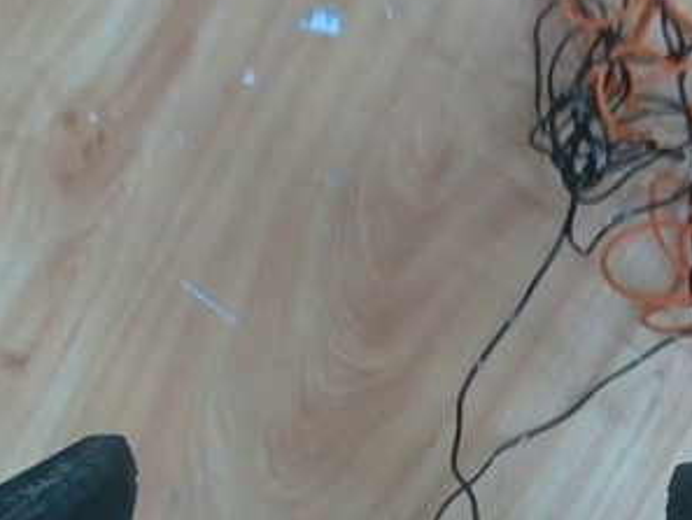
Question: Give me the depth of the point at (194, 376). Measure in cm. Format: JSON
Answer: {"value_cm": 32}

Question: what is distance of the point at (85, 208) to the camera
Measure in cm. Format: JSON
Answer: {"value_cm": 33}

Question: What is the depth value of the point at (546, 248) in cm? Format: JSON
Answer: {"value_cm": 31}

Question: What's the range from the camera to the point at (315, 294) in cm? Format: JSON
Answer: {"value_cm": 32}

